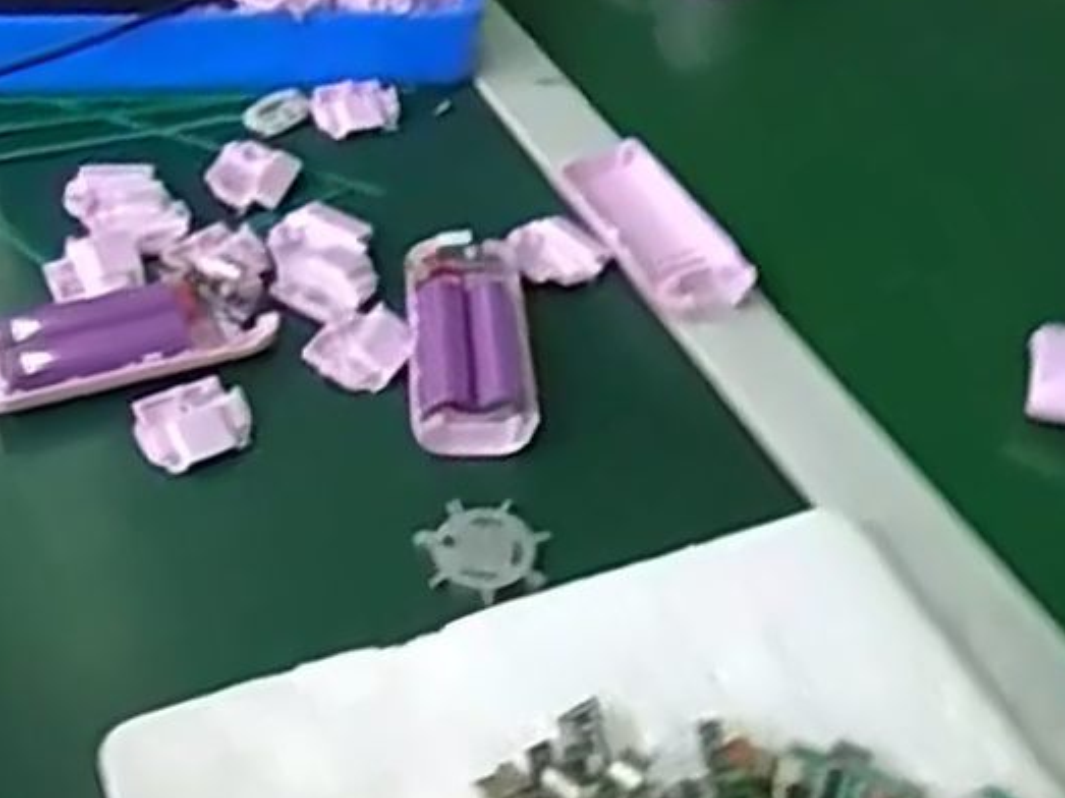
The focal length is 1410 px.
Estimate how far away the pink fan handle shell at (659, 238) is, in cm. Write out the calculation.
Edges: (587, 156), (732, 310)
True span ~ 8.8 cm
Span in pixels = sqrt((732 - 587)**2 + (310 - 156)**2) = 212 px
Distance = focal length * true span / span in pixels = 1410 * 8.8 / 212 = 58.5 cm
